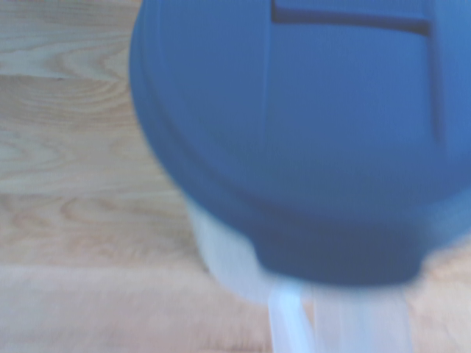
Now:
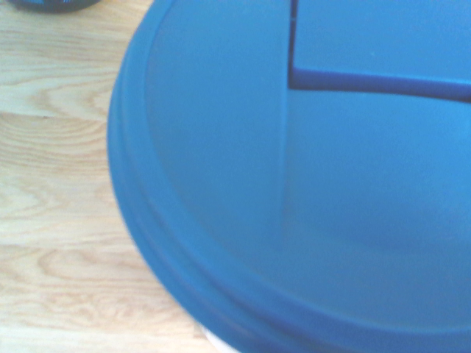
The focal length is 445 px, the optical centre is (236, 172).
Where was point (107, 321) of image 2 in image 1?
[126, 258]
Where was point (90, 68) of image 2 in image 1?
[99, 33]
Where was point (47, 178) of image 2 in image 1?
[65, 134]
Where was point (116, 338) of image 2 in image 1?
[135, 273]
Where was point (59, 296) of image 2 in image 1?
[82, 238]
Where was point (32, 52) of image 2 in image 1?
[44, 19]
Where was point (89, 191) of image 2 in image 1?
[104, 145]
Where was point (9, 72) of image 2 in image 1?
[23, 38]
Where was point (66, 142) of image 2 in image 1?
[80, 101]
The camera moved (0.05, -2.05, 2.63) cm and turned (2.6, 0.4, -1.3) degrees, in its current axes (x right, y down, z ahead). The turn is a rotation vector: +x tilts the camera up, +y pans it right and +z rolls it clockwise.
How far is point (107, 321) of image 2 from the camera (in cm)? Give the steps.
In image 1: (126, 258)
Lens distortion: small
Without the rotation = (126, 258) rotated by (-2.6, -0.4, 1.3) degrees = (119, 277)
Disparity in y = 277 - 321 = -44 px
Pixels from centre = 277 - 172 = 105 px
Depth = (focal length * move down - pixels from centre * move ahead) / disparity = (445 * (-2.05) - 105 * 2.63) / (-44) = (-912.25 - 276.15) / (-44) = -1188.4 / (-44) = 27.0 cm
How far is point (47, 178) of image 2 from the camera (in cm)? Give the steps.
In image 1: (65, 134)
Lens distortion: small
Without the rotation = (65, 134) rotated by (-2.6, -0.4, 1.3) degrees = (63, 150)
Disparity in y = 150 - 178 = -28 px
Pixels from centre = 150 - 172 = -22 px
Depth = (focal length * move down - pixels from centre * move ahead) / disparity = (445 * (-2.05) - (-22) * 2.63) / (-28) = (-912.25 - (-57.86)) / (-28) = -854.39 / (-28) = 30.5 cm
